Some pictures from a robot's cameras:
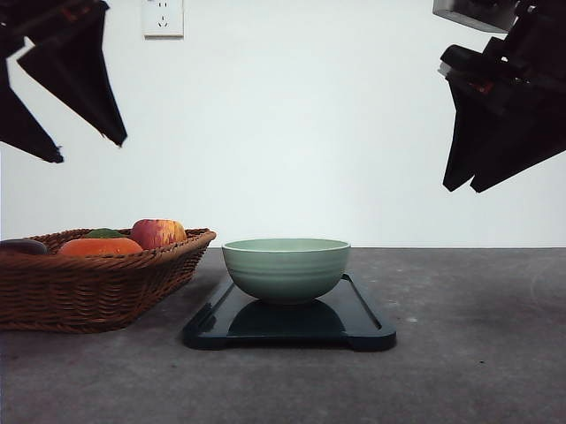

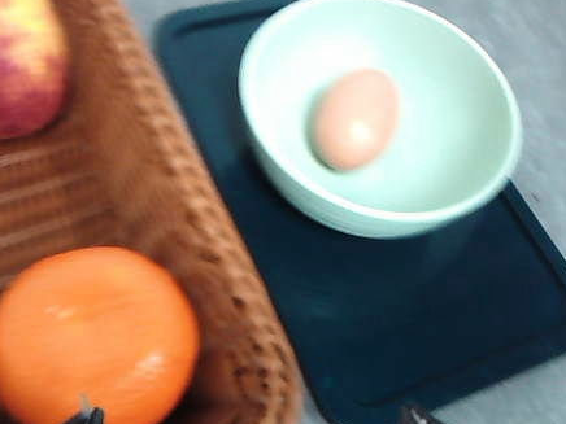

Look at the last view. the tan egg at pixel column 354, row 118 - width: 6 centimetres
